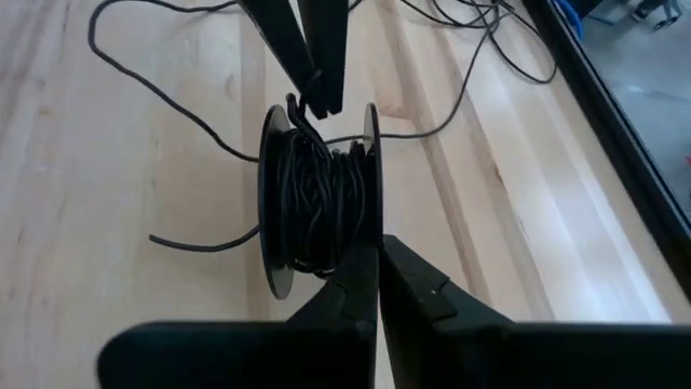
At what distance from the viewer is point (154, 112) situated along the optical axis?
0.566ft

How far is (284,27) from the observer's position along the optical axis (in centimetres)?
10.6

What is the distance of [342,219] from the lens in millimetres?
108

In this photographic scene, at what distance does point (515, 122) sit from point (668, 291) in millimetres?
165

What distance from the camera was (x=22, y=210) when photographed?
134 mm

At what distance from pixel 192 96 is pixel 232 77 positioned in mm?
27

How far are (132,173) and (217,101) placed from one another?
0.059 meters

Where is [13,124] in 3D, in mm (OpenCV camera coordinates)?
(-140, -29, 146)

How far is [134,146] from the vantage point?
161mm

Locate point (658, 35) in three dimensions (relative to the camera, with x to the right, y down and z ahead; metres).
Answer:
(2.731, -1.366, 3.006)

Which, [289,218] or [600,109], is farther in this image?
[600,109]

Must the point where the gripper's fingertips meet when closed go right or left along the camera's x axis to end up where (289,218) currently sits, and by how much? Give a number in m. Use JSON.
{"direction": "left", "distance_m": 0.027}

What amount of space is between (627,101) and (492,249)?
2785 mm

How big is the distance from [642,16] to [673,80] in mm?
689

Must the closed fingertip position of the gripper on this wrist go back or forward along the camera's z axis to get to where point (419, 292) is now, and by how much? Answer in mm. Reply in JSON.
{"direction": "back", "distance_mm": 41}

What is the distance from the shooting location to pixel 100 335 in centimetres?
12.5

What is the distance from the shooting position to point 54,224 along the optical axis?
13.5 centimetres

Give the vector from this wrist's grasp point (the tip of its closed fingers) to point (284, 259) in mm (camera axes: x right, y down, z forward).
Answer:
(-30, 3, 2)

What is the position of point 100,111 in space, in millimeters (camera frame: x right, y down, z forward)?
(-115, -38, 163)

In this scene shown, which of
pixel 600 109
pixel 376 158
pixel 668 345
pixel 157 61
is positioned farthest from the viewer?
pixel 600 109

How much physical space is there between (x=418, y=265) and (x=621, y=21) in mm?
3876

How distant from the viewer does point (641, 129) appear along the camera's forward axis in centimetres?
215.2

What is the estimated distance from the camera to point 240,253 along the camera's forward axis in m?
0.156

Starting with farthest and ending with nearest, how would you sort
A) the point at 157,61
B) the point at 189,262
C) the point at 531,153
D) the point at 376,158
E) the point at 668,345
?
the point at 531,153 → the point at 157,61 → the point at 189,262 → the point at 376,158 → the point at 668,345

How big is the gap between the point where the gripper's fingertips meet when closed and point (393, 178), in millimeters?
104

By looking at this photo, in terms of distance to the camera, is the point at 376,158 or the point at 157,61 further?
the point at 157,61

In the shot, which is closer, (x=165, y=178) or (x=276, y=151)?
(x=276, y=151)
